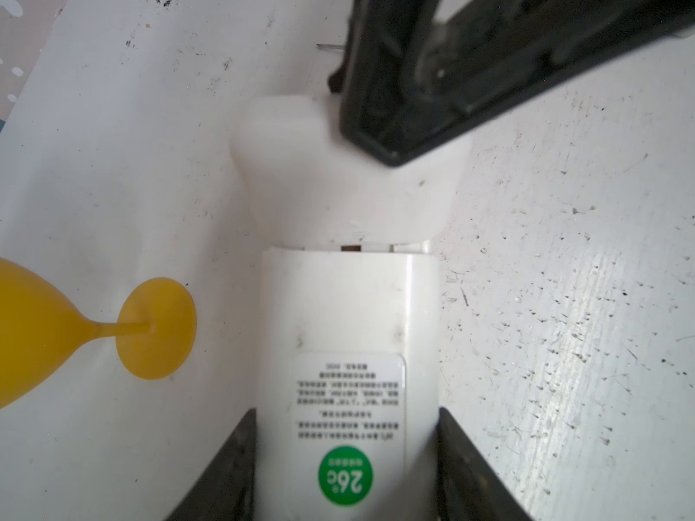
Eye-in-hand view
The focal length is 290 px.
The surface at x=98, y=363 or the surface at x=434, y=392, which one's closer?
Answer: surface at x=434, y=392
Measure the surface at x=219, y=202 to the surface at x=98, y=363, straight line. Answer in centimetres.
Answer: 16.1
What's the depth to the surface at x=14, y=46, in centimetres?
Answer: 32.9
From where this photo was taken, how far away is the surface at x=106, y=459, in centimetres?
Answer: 22.9
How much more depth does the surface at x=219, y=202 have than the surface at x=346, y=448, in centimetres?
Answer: 16.3
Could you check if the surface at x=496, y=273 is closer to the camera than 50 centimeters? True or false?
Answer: true
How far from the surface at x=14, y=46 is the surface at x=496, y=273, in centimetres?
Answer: 55.6
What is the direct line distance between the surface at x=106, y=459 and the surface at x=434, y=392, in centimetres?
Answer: 28.0
